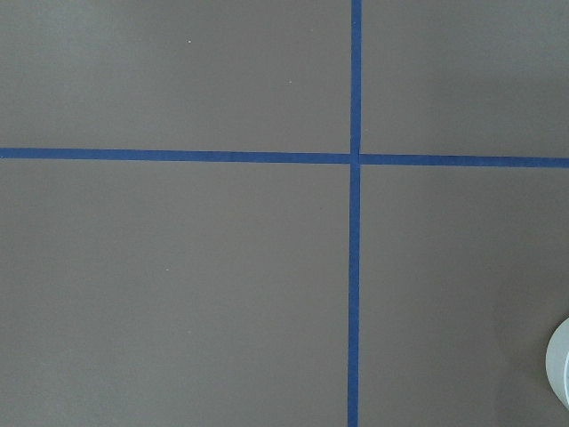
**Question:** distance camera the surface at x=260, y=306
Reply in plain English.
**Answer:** From the viewpoint of this photo, the surface at x=260, y=306 is 38.7 centimetres away.

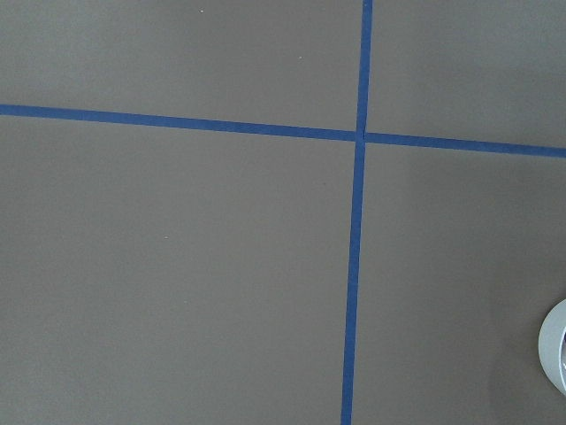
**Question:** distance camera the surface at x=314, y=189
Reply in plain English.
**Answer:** From the viewpoint of this photo, the surface at x=314, y=189 is 38.7 centimetres away.

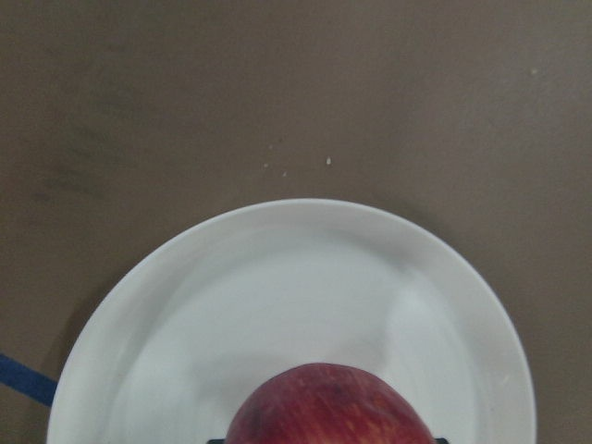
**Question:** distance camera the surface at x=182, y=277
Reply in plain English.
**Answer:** From the viewpoint of this photo, the surface at x=182, y=277 is 15.7 centimetres away.

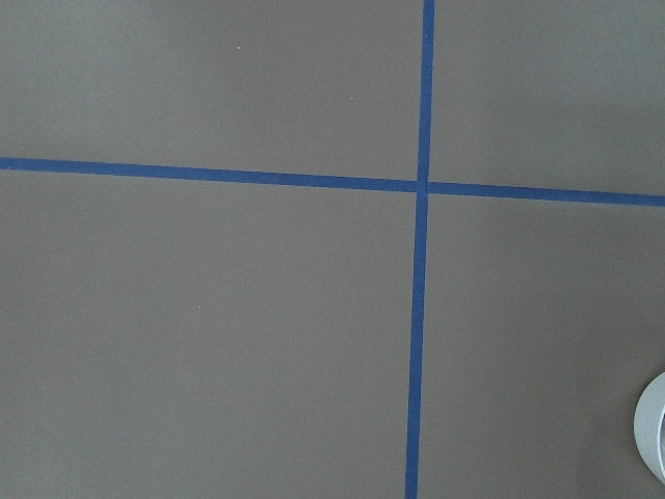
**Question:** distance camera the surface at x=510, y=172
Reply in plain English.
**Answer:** From the viewpoint of this photo, the surface at x=510, y=172 is 40.5 centimetres away.

